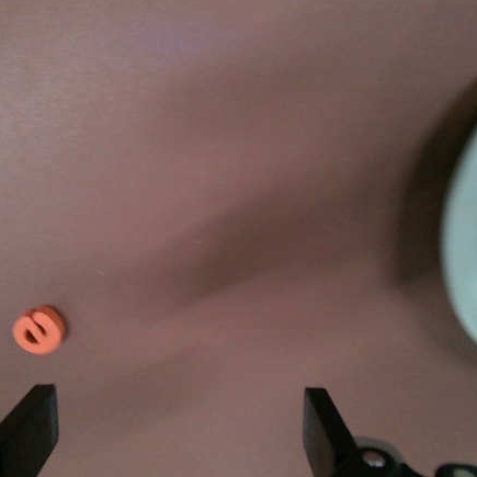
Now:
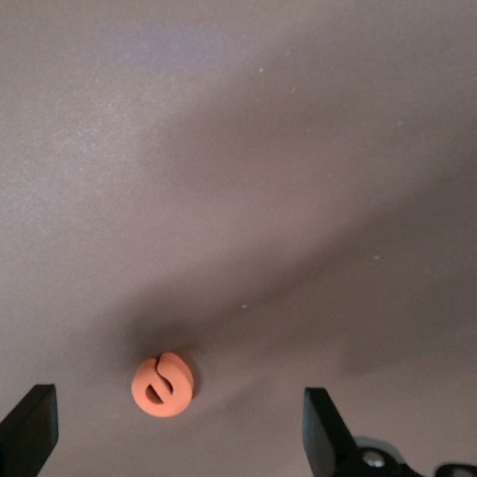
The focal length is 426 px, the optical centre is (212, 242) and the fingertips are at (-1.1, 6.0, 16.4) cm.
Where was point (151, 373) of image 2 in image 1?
[28, 320]
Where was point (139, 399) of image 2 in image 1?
[19, 339]
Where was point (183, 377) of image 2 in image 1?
[54, 325]
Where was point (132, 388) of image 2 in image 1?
[13, 331]
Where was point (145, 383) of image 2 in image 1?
[23, 327]
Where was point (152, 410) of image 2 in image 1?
[30, 348]
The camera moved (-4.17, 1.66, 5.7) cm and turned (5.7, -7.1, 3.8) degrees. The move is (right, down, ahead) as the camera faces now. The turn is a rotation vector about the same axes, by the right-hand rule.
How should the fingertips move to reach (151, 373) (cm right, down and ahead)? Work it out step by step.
In image 1: (28, 320)
Lens distortion: small
Corrected for the turn = (28, 320) rotated by (-5.7, 7.1, -3.8) degrees = (91, 371)
Disparity in x = 91 - 151 = -60 px
Pixels from centre = 91 - 212 = -121 px
Depth = (focal length · move right - pixels from centre · move ahead) / disparity = (426 · (-4.17) - (-121) · 5.7) / (-60) = (-1776.42 - (-689.7)) / (-60) = -1086.72 / (-60) = 18.1 cm
Right of the camera = (x - centre x) · depth / focal length = (151 - 212) · 18.1 / 426 = -2.6 cm
Down from the camera = (y - centre y) · depth / focal length = (373 - 242) · 18.1 / 426 = 5.6 cm
From the fingertips = (right, down, depth) - fingertips = (-2.6, 5.6, 18.1) - (-1.1, 6.0, 16.4) = (-1.5, -0.4, 1.7) cm
Is that point where the fingertips would close? no
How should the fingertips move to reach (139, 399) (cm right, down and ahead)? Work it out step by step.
In image 1: (19, 339)
Lens distortion: small
Corrected for the turn = (19, 339) rotated by (-5.7, 7.1, -3.8) degrees = (83, 390)
Disparity in x = 83 - 139 = -56 px
Pixels from centre = 83 - 212 = -129 px
Depth = (focal length · move right - pixels from centre · move ahead) / disparity = (426 · (-4.17) - (-129) · 5.7) / (-56) = (-1776.42 - (-735.3)) / (-56) = -1041.12 / (-56) = 18.6 cm
Right of the camera = (x - centre x) · depth / focal length = (139 - 212) · 18.6 / 426 = -3.2 cm
Down from the camera = (y - centre y) · depth / focal length = (399 - 242) · 18.6 / 426 = 6.9 cm
From the fingertips = (right, down, depth) - fingertips = (-3.2, 6.9, 18.6) - (-1.1, 6.0, 16.4) = (-2.1, 0.9, 2.2) cm
Is that point where the fingertips would close? no
